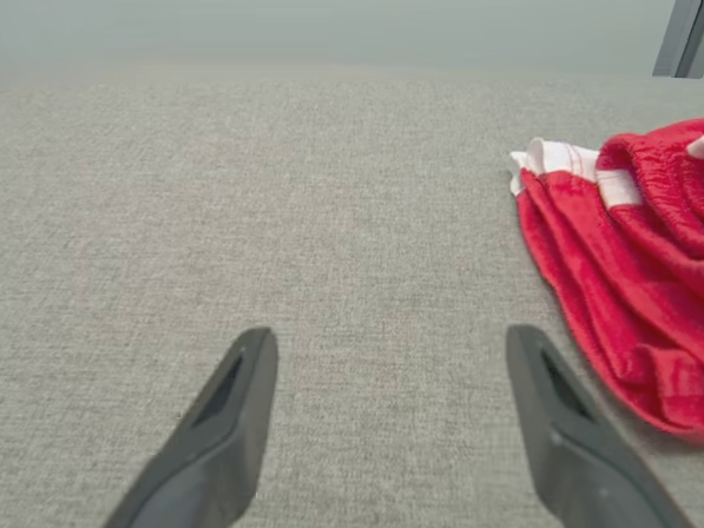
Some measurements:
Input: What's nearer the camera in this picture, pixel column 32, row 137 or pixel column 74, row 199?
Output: pixel column 74, row 199
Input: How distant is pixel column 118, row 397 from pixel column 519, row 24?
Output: 61.1 centimeters
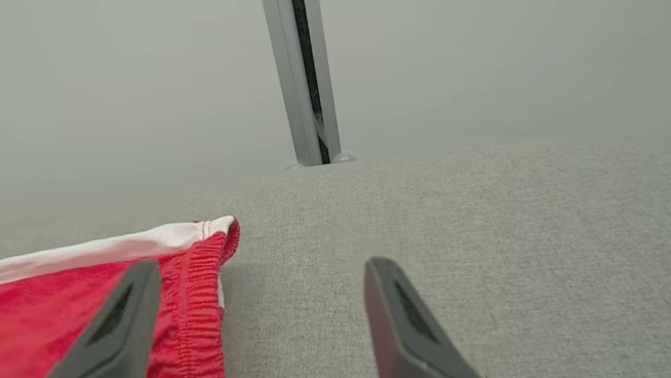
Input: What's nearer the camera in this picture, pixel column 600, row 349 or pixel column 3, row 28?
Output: pixel column 600, row 349
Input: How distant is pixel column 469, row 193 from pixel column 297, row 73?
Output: 40.0 centimeters
